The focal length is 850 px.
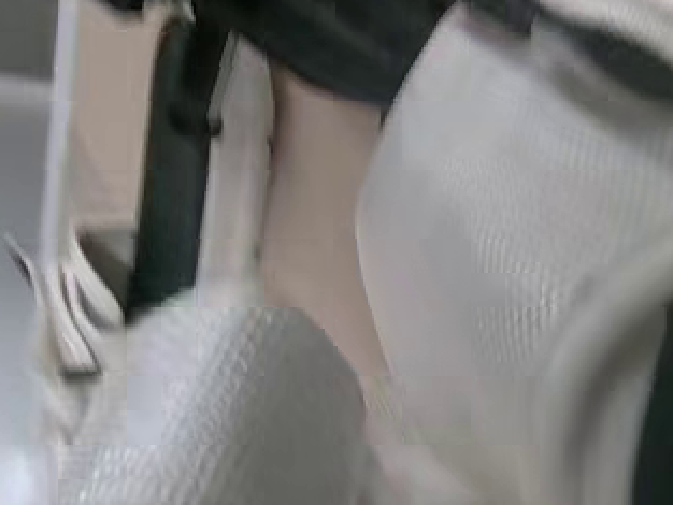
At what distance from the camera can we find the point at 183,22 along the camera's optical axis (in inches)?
9.13

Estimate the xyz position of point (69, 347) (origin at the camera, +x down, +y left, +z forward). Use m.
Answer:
(0.042, 0.115, 0.390)

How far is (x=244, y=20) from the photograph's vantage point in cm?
19.2

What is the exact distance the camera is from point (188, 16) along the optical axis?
226 millimetres

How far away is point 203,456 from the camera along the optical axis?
6.7cm

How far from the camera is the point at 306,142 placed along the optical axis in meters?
0.341

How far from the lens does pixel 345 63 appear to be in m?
0.180

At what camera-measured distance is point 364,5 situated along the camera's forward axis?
6.84 inches

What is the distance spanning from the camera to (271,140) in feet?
1.189

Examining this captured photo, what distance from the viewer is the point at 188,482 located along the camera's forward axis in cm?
6.5
